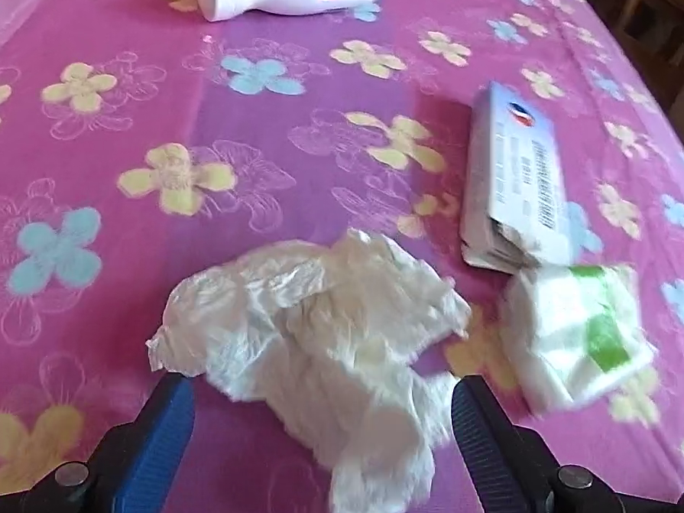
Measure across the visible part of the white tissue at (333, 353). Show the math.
Actual size ≈ 6.1 cm
Edges: (279, 418), (413, 258)
Size in the image = sqrt((413 - 279)^2 + (418 - 258)^2) = 209 px
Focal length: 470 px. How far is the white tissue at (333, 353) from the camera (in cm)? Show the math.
Depth = focal length * actual size / size in the image = 470 * 6.1 / 209 = 13.7 cm
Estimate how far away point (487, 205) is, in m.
0.187
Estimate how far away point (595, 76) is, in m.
0.356
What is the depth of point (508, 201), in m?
0.190
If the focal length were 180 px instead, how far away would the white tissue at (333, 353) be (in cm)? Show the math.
Depth = focal length * actual size / size in the image = 180 * 6.1 / 209 = 5.3 cm
